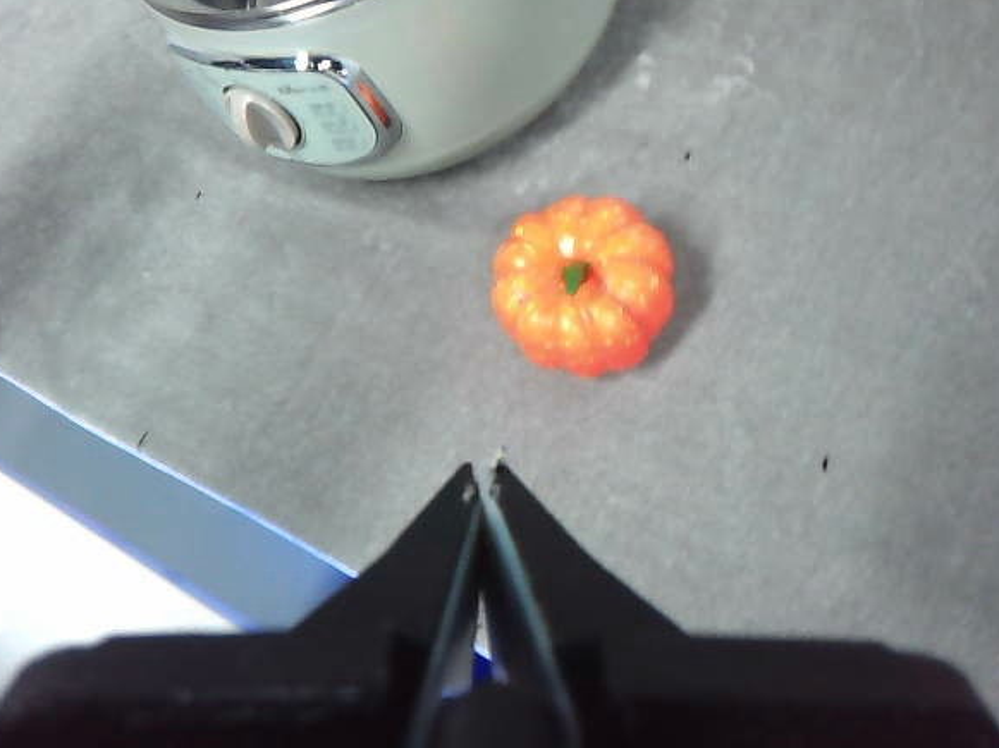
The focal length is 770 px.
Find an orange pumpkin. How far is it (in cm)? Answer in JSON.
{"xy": [582, 291], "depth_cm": 32.5}
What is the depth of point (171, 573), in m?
0.397
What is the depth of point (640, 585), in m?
0.324
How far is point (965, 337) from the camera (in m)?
0.320
